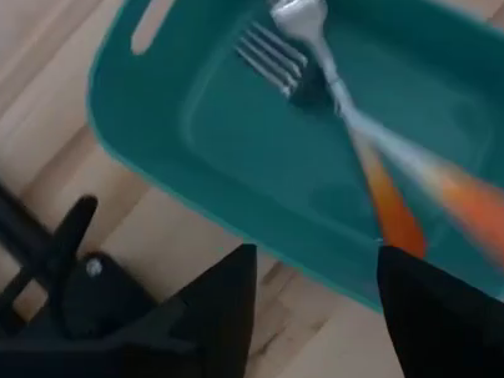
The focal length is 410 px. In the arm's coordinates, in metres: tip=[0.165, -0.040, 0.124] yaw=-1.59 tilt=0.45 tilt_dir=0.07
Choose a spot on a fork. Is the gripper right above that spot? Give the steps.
Fork: at (285, 66)
Spot straight below the gripper: (316, 254)
Error right in the image ≈ -0.017 m
Error up in the image ≈ 0.112 m
Image right, in the arm's axes = (cos(yaw), sin(yaw)) = (cos(-1.59), sin(-1.59)) = (-0.019, -1.000)
Image up, in the arm's axes = (-sin(yaw), cos(yaw)) = (1.000, -0.019)
Move = error right · image right + error up · image up = -0.017 · (-0.019, -1.000) + 0.112 · (1.000, -0.019) = (0.112, 0.015) m
Target = tip + move = (0.165, -0.040) + (0.112, 0.015) = (0.277, -0.025) m
Distance to move = √(0.112² + 0.015²) = 0.113 m
Lined up (within 0.02 m)? 0.113 ≥ 0.02, so no
